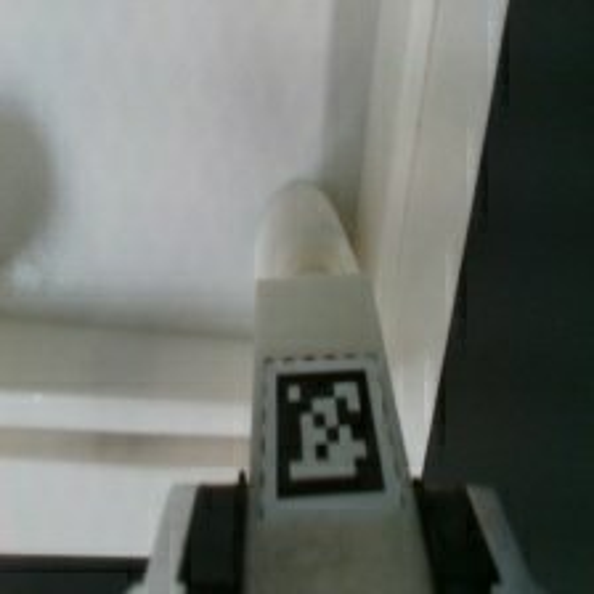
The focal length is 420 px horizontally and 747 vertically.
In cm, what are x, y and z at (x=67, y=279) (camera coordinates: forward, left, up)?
(14.3, 7.9, 0.2)

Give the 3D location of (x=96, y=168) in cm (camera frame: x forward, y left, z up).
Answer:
(13.6, 6.6, 2.3)

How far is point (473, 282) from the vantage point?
0.550ft

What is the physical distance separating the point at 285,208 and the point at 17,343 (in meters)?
0.091

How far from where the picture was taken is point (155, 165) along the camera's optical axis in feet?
0.454

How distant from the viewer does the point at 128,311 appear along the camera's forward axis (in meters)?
0.149

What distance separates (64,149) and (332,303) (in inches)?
3.69

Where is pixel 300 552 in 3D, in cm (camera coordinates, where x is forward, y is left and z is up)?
(6.8, 0.0, -2.4)

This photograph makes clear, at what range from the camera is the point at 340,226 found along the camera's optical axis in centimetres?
13.9

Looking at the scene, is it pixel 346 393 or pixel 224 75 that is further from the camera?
pixel 224 75

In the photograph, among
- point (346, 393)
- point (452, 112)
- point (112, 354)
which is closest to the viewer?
point (346, 393)

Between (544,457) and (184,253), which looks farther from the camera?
(544,457)

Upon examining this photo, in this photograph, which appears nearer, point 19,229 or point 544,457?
point 19,229

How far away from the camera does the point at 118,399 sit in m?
0.130

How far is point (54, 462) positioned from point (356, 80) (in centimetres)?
11.8

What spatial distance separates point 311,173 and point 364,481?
0.275ft

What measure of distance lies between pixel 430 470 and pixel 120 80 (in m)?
0.151

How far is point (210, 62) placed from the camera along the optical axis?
133 millimetres

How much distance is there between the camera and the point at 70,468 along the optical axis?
131 mm

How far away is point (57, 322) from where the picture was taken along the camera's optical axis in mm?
146

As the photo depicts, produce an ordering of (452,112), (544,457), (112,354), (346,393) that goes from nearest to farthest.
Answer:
(346,393), (452,112), (112,354), (544,457)

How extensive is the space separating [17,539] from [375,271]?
12.4 cm

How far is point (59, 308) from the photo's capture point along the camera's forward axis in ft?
0.475
